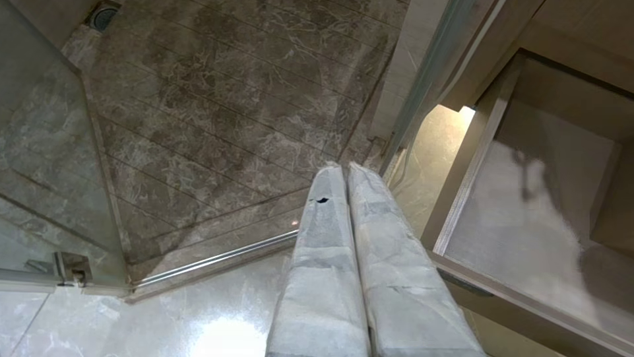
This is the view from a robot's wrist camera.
(1) Depth to the floor tiles @ column 148, row 352, please. I need it in centimeters.
Solution: about 83.5 cm
(2) Estimate how far from the lens the spot at pixel column 320, row 15 is. I need it in centimeters.
Solution: about 104.6 cm
(3) What's the z-distance of the spot at pixel column 164, row 138 from the camera in centimeters?
Solution: about 94.6 cm
(4) Is the spot at pixel column 609, row 266 nearer the camera than the spot at pixel column 331, row 97 is? Reply YES or NO.
Solution: YES
(5) please estimate depth for the spot at pixel column 263, row 84
I need it in centimeters.
Solution: about 98.9 cm
(6) distance from camera to the spot at pixel column 77, row 50 in centimeters?
Solution: about 100.6 cm
(7) Can you measure the floor tiles @ column 148, row 352 to the spot at pixel column 331, row 97 in centimeters?
Solution: about 66.4 cm
